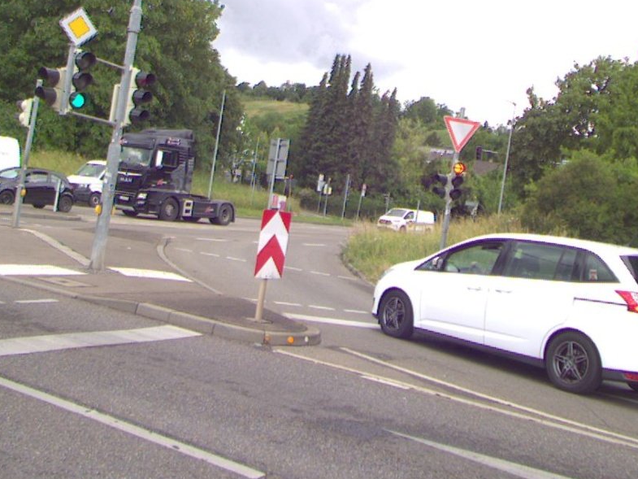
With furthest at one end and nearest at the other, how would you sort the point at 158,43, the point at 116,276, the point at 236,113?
1. the point at 236,113
2. the point at 158,43
3. the point at 116,276

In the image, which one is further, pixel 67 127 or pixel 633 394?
pixel 67 127

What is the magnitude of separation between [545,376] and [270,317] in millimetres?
3351

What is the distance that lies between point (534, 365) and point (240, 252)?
13979 millimetres

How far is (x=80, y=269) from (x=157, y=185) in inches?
820

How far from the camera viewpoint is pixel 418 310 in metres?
10.6

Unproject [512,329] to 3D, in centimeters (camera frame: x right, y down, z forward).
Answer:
(225, 100, 939)

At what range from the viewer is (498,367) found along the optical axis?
9.81 meters

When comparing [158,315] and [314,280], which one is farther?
[314,280]

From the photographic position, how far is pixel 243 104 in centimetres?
7236

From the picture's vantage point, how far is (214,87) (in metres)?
66.4

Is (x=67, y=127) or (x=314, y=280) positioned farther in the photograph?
(x=67, y=127)

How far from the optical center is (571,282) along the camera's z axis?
29.4ft

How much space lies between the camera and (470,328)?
9.87 m

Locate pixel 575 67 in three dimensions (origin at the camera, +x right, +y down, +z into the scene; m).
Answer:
(14.91, -9.62, 46.10)

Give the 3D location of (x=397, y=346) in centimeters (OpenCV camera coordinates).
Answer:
(95, 126, 990)

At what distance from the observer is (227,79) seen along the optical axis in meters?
73.3

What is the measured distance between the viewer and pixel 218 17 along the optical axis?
203 feet

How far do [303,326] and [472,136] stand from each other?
9.66 meters

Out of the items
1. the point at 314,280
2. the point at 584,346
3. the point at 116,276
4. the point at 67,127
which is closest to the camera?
the point at 584,346

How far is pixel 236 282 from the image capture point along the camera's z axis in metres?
14.7

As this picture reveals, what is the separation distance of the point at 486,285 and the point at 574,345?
1.36 m

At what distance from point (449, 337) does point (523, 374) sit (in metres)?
0.97
